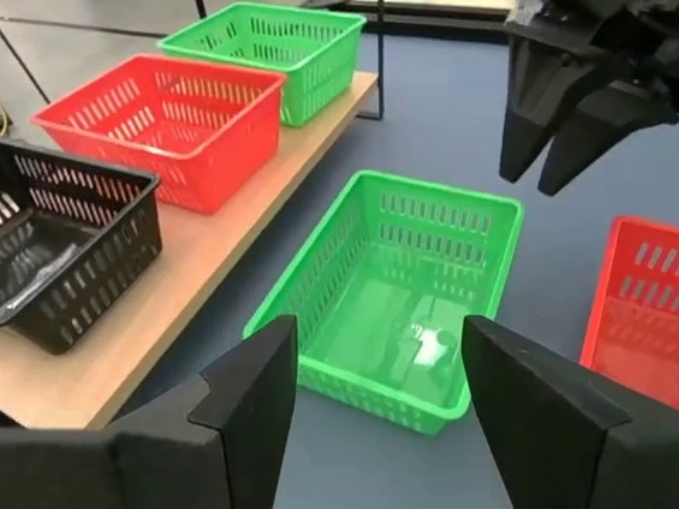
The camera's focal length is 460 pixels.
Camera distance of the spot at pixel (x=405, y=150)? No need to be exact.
17 inches
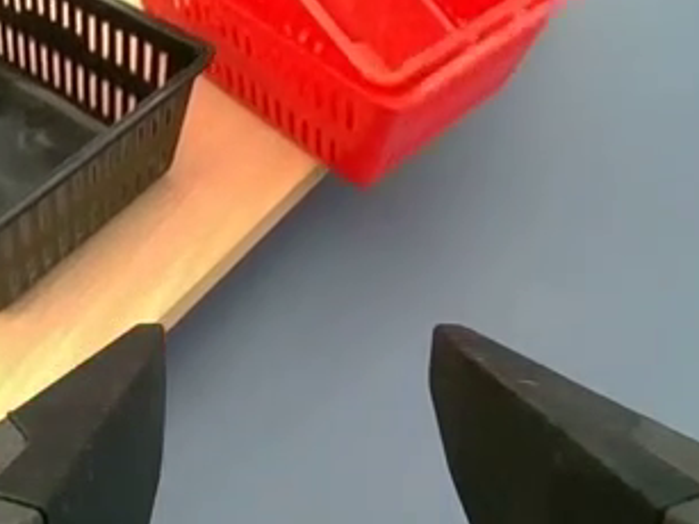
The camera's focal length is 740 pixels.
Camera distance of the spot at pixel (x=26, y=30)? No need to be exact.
11 inches
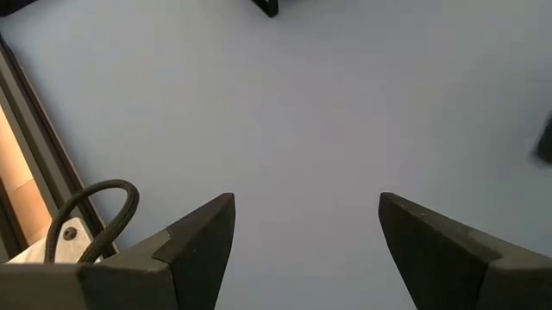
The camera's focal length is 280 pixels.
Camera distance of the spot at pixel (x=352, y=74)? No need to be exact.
10 inches
